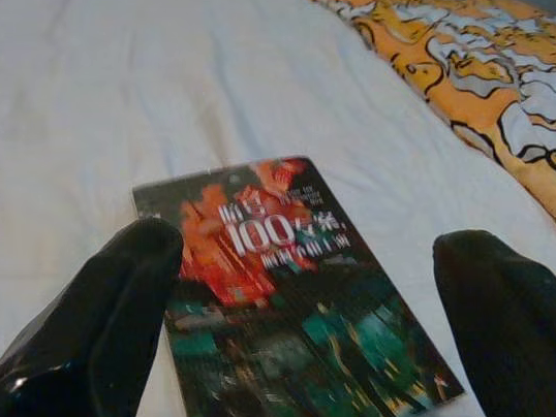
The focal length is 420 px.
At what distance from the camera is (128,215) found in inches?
11.29

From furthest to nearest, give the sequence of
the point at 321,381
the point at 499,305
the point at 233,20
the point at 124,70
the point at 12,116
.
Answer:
the point at 233,20 → the point at 124,70 → the point at 12,116 → the point at 321,381 → the point at 499,305

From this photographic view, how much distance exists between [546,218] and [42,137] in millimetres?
441

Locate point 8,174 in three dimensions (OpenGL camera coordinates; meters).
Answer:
(-0.193, 0.024, -0.298)

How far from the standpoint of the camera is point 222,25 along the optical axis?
2.015 feet

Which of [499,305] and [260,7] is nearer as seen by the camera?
[499,305]

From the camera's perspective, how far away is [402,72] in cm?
58.3

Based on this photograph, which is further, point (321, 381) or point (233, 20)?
point (233, 20)

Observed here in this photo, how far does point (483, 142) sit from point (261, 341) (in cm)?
35.7

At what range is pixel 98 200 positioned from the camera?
0.293 m

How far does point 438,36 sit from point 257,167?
0.570 m

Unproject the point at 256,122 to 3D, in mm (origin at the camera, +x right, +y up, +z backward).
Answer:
(-20, 85, -416)

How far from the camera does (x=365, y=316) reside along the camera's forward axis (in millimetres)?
244

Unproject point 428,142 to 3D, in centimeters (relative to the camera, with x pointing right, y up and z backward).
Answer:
(16.1, 6.9, -44.9)

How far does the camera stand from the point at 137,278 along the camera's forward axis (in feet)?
0.241

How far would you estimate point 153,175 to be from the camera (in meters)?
0.322

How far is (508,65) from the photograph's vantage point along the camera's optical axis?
2.197 feet

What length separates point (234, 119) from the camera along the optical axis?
16.23 inches

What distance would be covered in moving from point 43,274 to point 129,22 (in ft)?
1.424

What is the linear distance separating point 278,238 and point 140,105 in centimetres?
21.6

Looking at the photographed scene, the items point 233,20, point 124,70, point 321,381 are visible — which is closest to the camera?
point 321,381

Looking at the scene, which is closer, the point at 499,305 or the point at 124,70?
the point at 499,305

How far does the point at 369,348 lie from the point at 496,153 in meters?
0.310
